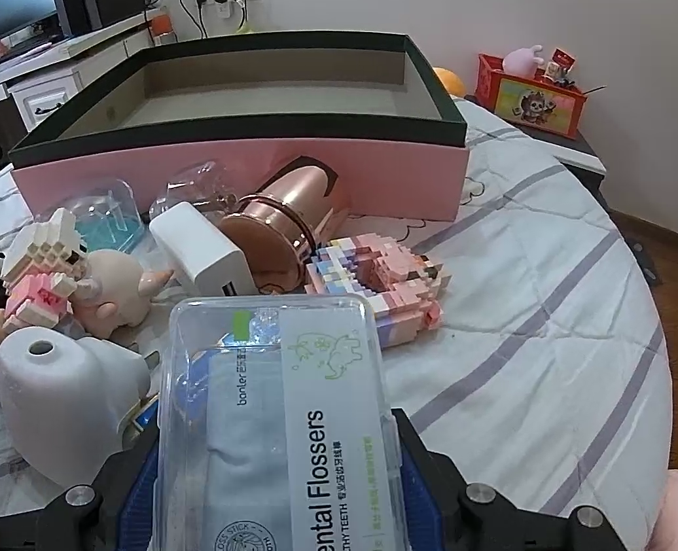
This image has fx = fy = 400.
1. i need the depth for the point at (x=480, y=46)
44.7 inches
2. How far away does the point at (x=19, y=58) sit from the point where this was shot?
35.8 inches
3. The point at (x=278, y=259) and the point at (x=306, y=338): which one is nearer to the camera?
The point at (x=306, y=338)
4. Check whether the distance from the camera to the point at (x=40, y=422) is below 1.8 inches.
No
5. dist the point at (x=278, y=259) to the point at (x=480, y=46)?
52.7 inches
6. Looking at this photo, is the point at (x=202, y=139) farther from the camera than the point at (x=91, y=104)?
No
